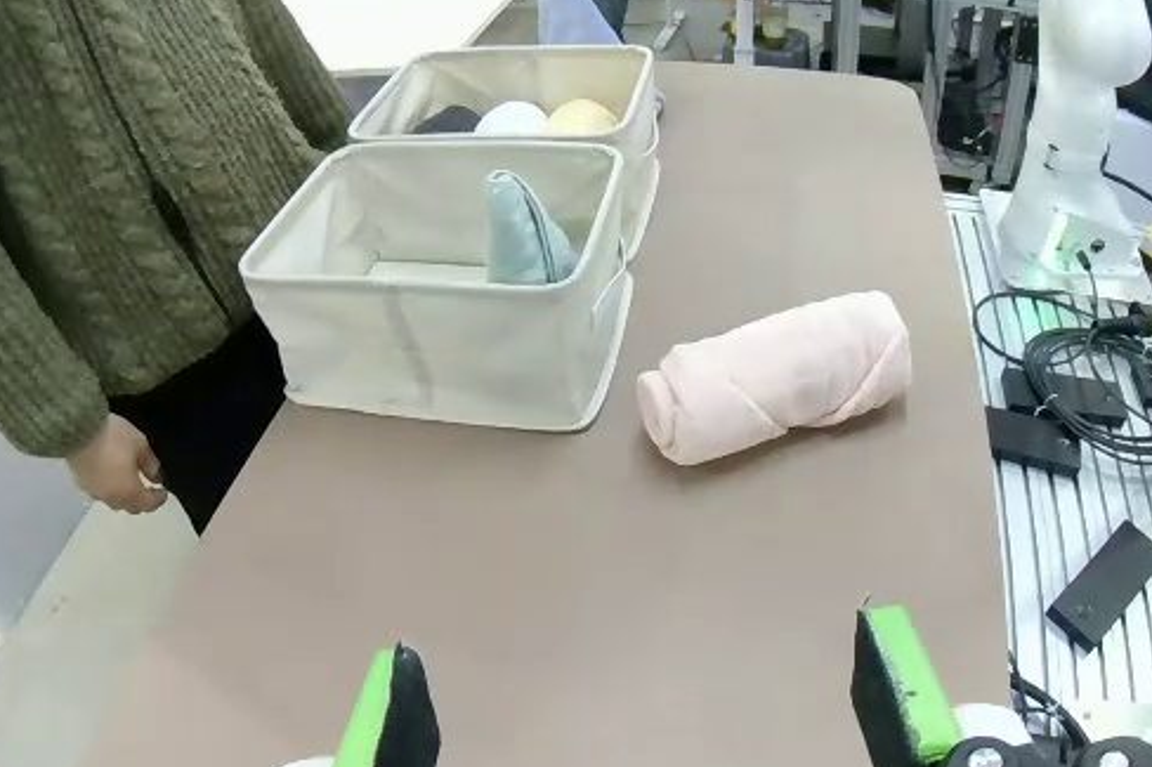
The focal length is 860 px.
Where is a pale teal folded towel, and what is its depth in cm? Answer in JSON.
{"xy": [522, 232], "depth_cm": 58.5}
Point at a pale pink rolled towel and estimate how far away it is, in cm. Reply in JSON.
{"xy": [780, 376], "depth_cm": 60.3}
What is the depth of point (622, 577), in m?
0.577
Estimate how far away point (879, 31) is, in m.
3.064
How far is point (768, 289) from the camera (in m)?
0.784
